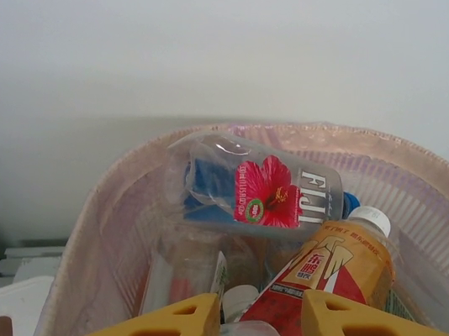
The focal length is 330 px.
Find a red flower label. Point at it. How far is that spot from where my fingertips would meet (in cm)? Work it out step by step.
Where the fingertips would meet: pixel (261, 308), depth ≈ 9.3 cm
Red flower label: pixel (266, 193), depth ≈ 18.6 cm
Forward = object depth - fingertip depth = 18.6 - 9.3 = 9.3 cm
Right of the fingertips ≈ 0.5 cm
Down from the fingertips ≈ -3.0 cm
Straight-line distance = sqrt(forward^2 + right^2 + down^2) = sqrt(9.3^2 + 0.5^2 + (-3.0)^2) = 9.8 cm
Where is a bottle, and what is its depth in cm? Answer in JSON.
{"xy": [230, 184], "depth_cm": 18.3}
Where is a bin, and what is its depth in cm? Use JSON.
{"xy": [446, 217], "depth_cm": 23.5}
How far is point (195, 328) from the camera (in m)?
0.070
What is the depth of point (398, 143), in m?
0.249
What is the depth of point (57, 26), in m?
0.322
